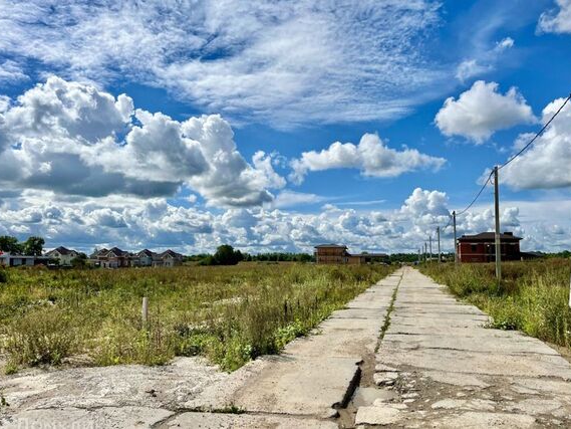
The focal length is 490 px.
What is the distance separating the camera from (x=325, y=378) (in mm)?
4927

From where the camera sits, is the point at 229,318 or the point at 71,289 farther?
the point at 71,289

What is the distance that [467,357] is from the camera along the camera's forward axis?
6151mm

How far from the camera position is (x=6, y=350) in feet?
22.3

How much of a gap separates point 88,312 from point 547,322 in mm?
9449

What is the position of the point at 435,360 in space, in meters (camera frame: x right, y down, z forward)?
(1.82, 1.77, 6.00)

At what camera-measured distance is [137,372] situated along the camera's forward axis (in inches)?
205

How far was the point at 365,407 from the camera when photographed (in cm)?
413

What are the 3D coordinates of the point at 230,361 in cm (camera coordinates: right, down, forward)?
(-63, 166, 557)

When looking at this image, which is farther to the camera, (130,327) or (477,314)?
(477,314)

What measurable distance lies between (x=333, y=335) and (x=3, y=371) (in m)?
4.58

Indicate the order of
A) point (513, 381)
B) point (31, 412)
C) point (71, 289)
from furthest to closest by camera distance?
point (71, 289)
point (513, 381)
point (31, 412)

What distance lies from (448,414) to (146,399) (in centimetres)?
253

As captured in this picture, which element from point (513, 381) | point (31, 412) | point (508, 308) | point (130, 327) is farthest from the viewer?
point (508, 308)

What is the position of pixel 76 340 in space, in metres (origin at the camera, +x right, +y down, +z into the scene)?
(-3.10, 1.87, 7.27)

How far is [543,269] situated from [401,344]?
22950 millimetres

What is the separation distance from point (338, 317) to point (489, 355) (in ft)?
13.8

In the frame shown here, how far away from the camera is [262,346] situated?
6.07 metres

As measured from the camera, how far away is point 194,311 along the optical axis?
435 inches

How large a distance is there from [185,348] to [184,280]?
19775mm

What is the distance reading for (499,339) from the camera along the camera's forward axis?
744cm

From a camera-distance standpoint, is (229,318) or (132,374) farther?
(229,318)

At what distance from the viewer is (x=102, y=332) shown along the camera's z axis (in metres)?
8.19
